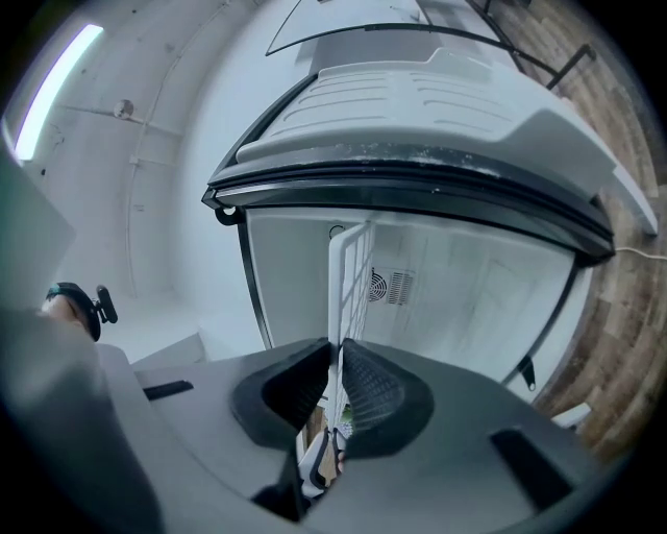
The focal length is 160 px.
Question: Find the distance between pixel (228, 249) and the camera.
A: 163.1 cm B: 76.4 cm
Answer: B

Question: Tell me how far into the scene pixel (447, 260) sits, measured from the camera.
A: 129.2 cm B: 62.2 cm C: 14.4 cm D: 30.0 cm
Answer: D

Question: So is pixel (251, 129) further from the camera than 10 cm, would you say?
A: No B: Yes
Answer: B

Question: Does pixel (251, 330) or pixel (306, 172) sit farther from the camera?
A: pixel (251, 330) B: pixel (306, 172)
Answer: A

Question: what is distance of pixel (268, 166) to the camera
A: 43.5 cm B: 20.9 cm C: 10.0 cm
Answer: C

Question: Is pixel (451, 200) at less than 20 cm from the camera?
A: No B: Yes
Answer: B

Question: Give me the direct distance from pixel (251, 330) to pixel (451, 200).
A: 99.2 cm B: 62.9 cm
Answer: A

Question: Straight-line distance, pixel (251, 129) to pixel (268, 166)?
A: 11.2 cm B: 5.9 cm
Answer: A

